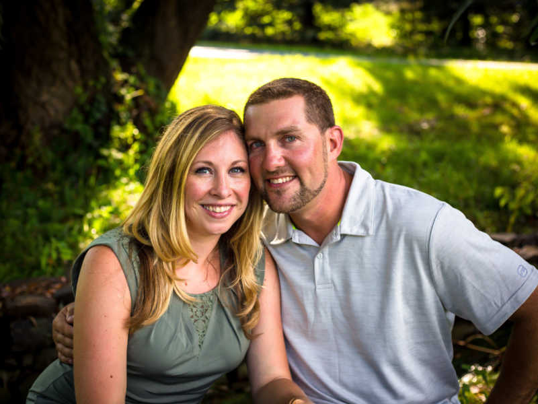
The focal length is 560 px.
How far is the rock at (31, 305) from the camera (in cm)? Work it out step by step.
Opposite edges: (5, 307), (56, 305)
Physical size ≈ 32.5 cm
Apparent size = √((56 − 5)² + (307 − 305)²) = 51 px
Distance = focal length × physical size ÷ apparent size = 560 × 32.5 ÷ 51 = 356.9 cm
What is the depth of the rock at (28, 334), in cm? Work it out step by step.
Opposite edges: (10, 335), (51, 335)
Physical size ≈ 26.4 cm
Apparent size = 51 − 10 = 41 px
Distance = focal length × physical size ÷ apparent size = 560 × 26.4 ÷ 41 = 360.6 cm
